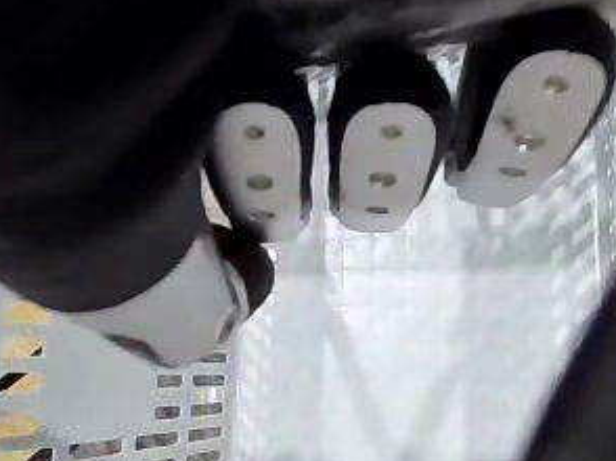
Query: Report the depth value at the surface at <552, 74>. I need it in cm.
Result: Somewhere near 7.4 centimetres.
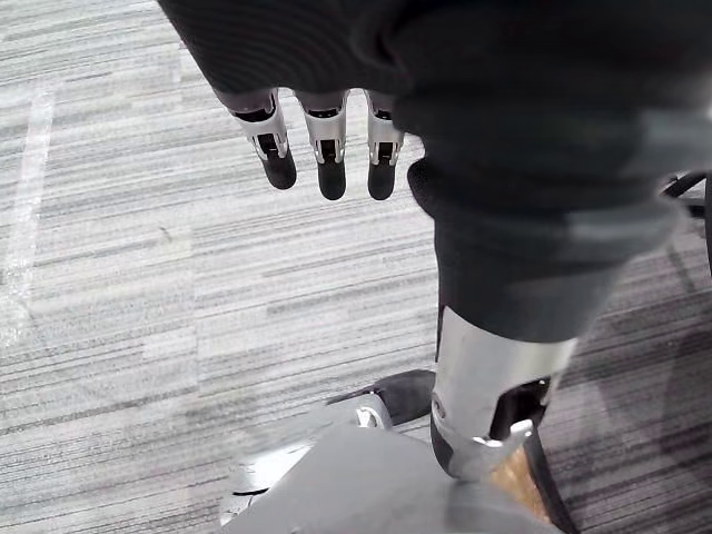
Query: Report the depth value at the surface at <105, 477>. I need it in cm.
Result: Somewhere near 45.8 centimetres.
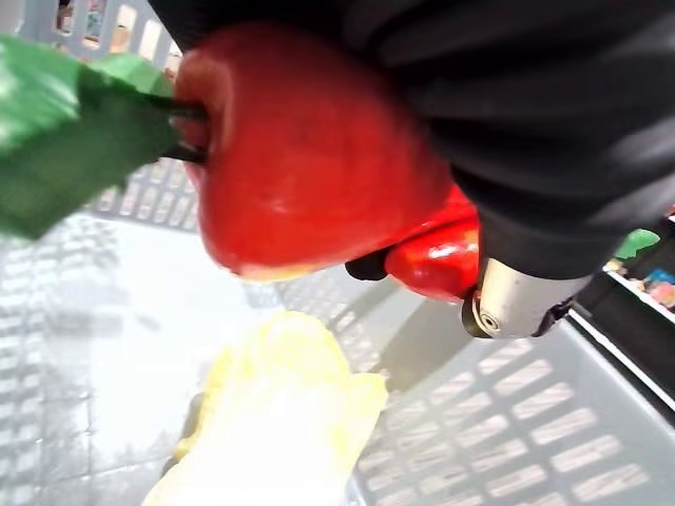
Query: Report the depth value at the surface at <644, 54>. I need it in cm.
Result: Somewhere near 4.2 centimetres.
